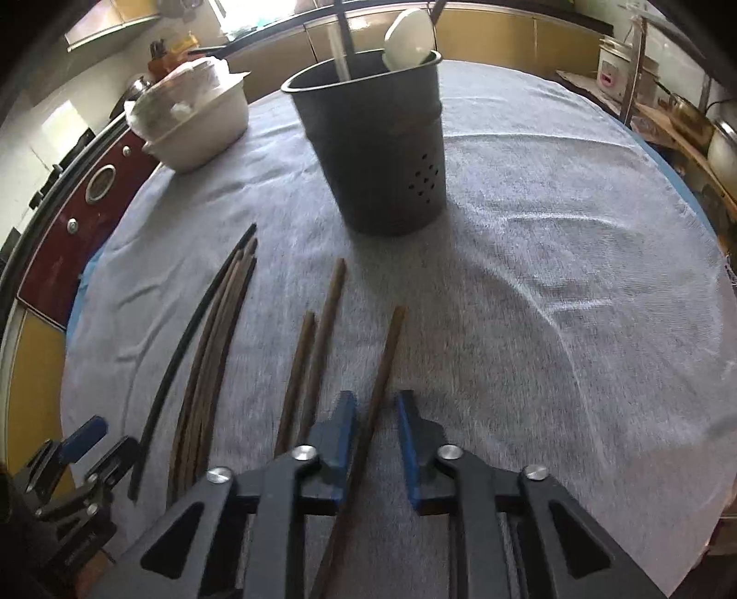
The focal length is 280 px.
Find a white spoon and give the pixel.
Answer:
(409,39)

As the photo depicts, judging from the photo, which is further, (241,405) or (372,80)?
(241,405)

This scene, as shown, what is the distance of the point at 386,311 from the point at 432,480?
9.5 cm

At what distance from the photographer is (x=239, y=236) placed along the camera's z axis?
0.204 meters

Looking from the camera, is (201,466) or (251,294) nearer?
(201,466)

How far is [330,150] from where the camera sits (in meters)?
0.119

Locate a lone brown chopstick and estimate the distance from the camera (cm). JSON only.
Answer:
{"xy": [382, 368], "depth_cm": 13.7}

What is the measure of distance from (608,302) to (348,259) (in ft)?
0.532

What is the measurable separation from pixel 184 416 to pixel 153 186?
0.450 m

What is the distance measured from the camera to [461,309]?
0.141m

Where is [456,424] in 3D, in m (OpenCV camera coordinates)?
(0.038, 0.045, 0.119)

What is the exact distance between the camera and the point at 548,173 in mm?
170

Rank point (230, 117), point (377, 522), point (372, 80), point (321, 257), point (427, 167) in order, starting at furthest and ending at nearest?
point (230, 117), point (321, 257), point (427, 167), point (377, 522), point (372, 80)

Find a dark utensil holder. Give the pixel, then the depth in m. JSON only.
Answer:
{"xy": [382, 152], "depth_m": 0.114}

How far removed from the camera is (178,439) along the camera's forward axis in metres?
0.140

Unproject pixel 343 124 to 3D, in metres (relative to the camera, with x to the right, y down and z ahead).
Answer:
(-0.013, -0.087, 0.100)

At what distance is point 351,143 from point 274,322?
0.107 metres

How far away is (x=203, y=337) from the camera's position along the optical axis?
0.167m

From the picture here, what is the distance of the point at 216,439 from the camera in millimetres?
138

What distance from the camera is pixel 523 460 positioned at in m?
0.105
